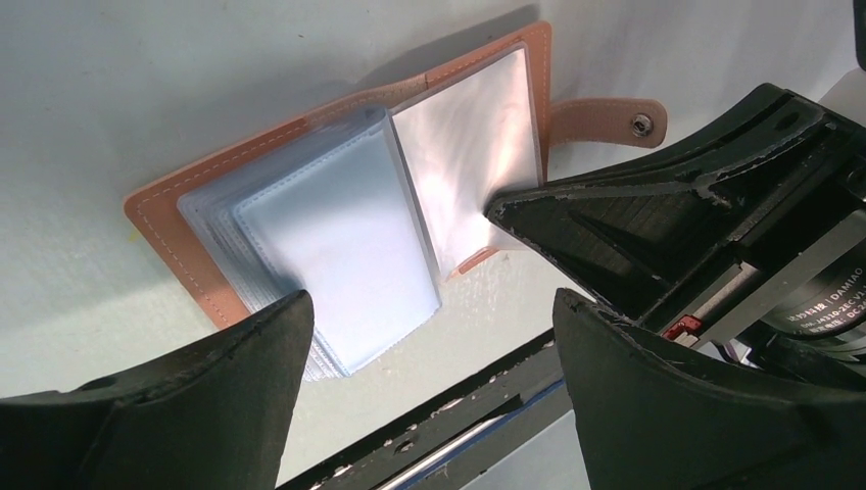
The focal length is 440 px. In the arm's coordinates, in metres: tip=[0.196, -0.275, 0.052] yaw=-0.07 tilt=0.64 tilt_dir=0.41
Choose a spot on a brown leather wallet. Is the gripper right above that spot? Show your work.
Brown leather wallet: pixel (587, 119)
Going straight down, the gripper lands at: (392, 260)
Gap right in the image: about 0.105 m
Gap up in the image: about 0.034 m
Image right, in the arm's axes = (cos(yaw), sin(yaw)) = (cos(-0.07), sin(-0.07)) = (0.998, -0.070)
Image up, in the arm's axes = (-sin(yaw), cos(yaw)) = (0.070, 0.998)
Move = gap right * image right + gap up * image up = 0.105 * (0.998, -0.070) + 0.034 * (0.070, 0.998) = (0.107, 0.027) m
Target = tip + move = (0.196, -0.275) + (0.107, 0.027) = (0.303, -0.248) m
Distance to move = sqrt(0.107^2 + 0.027^2) = 0.110 m
Lined up (within 0.02 m)? 0.110 >= 0.02, so no
